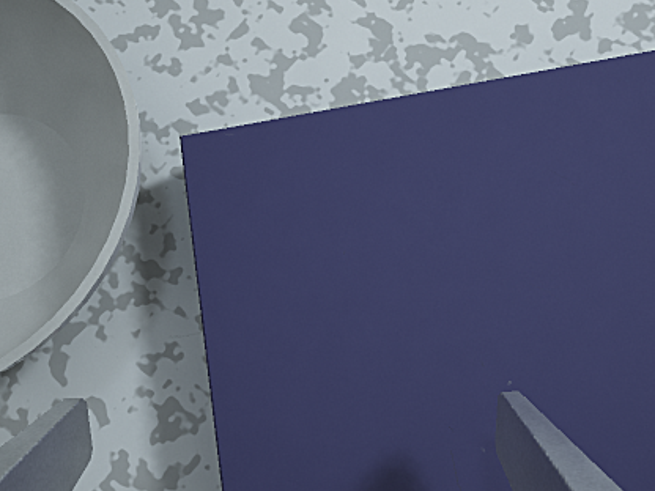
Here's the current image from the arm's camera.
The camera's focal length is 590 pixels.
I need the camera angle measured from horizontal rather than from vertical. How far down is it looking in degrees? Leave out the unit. 76
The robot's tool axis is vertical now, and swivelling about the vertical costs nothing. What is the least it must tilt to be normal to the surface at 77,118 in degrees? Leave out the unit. 41
